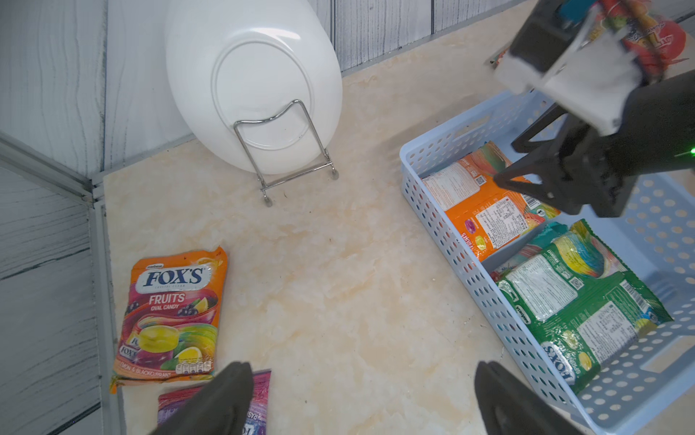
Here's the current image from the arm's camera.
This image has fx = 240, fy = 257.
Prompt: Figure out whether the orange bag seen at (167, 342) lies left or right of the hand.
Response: left

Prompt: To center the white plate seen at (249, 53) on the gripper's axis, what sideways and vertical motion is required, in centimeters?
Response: left 11.2 centimeters / up 12.8 centimeters

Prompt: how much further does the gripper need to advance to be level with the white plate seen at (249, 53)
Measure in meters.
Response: roughly 0.247 meters

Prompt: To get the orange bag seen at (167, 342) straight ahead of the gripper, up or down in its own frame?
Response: down

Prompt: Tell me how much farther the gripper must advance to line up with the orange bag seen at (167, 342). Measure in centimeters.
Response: roughly 14.7 centimeters

